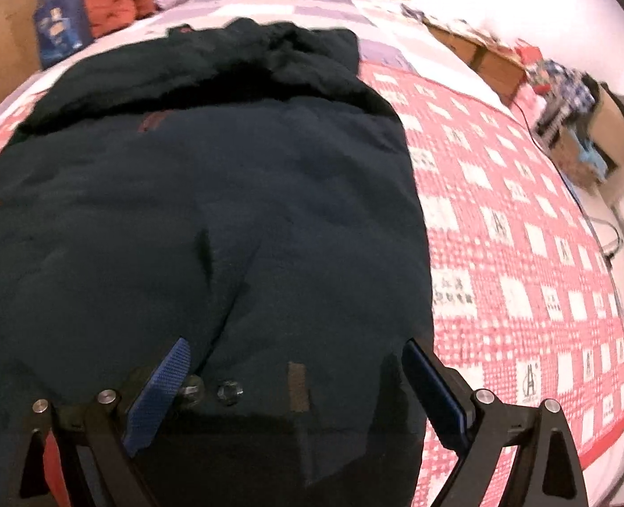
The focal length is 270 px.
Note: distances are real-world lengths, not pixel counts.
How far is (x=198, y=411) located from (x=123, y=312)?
69 mm

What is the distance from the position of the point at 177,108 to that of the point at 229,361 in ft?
0.87

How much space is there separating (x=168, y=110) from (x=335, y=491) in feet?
1.14

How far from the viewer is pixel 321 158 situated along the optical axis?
0.19 m

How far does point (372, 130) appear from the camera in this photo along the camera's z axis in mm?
211

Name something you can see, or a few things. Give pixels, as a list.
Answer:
- blue bag (58, 32)

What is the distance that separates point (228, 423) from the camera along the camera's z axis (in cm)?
10.1

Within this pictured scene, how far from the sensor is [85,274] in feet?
0.42

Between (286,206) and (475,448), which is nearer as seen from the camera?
(475,448)

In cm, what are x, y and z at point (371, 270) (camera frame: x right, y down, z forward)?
(3.3, 1.0, 15.0)

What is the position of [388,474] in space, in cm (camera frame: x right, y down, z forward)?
(3.8, 10.5, 9.5)

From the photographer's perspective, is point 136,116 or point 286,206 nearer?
point 286,206

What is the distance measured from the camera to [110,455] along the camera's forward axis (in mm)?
36

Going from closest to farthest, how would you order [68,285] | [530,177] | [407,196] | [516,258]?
[68,285]
[407,196]
[516,258]
[530,177]

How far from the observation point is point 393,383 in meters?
0.12

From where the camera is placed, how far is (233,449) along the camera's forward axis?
9.4cm

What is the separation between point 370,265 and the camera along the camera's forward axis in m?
0.15

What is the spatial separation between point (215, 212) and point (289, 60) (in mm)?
208
